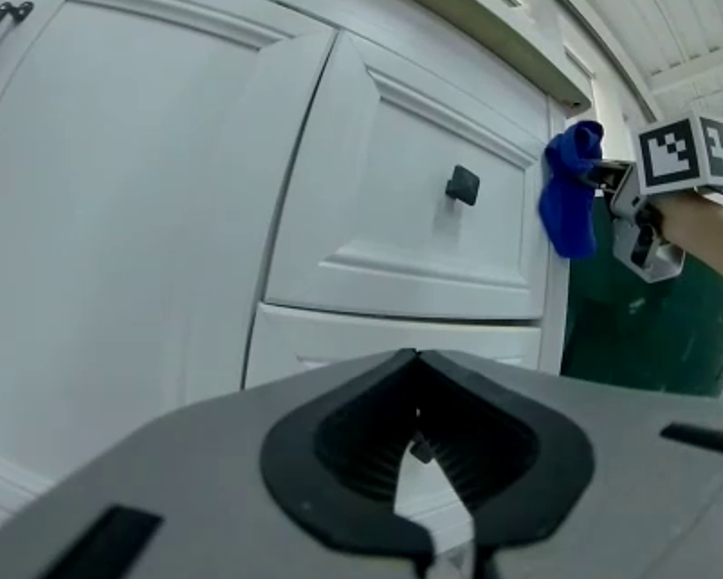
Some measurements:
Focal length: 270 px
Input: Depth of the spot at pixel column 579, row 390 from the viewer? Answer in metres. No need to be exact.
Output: 0.07 m.
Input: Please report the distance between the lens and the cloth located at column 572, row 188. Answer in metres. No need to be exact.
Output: 0.25 m.
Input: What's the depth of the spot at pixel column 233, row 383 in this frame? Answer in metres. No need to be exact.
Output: 0.17 m.
